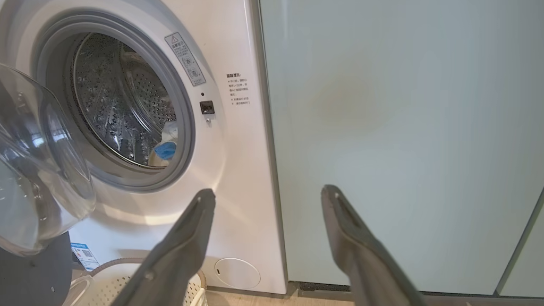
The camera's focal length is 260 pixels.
Q1. whether the steel drum at pixel (115, 92) is farther from the viewer than the spot at pixel (164, 256)
A1. Yes.

Q2. How far does the camera sit from the spot at pixel (486, 177)? [millimeters]
A2. 382

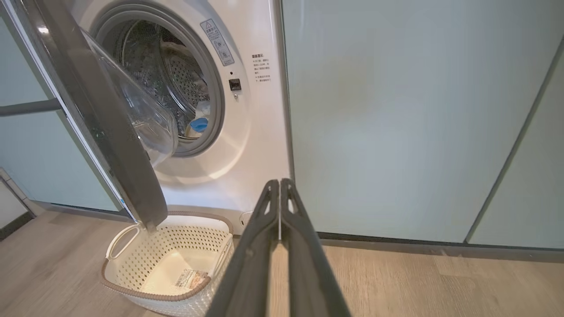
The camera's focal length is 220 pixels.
Q3. whether the spot at pixel (189, 170) is farther from the viewer than the spot at pixel (486, 47)
A3. Yes.

Q4. How far does the camera sit from the spot at pixel (74, 193)? [millimeters]
A4. 744

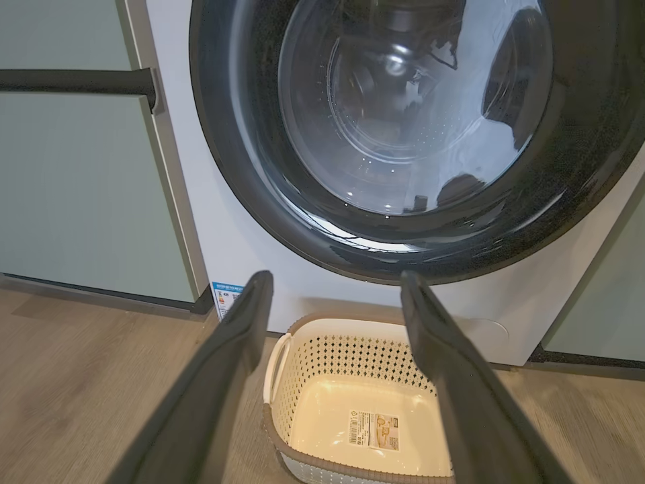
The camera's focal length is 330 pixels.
Q5. whether the door at pixel (588, 155) is farther from the viewer than the spot at pixel (155, 188)
A5. No.

Q6. How far does the camera sit from the spot at pixel (143, 83)? [millimeters]
A6. 408

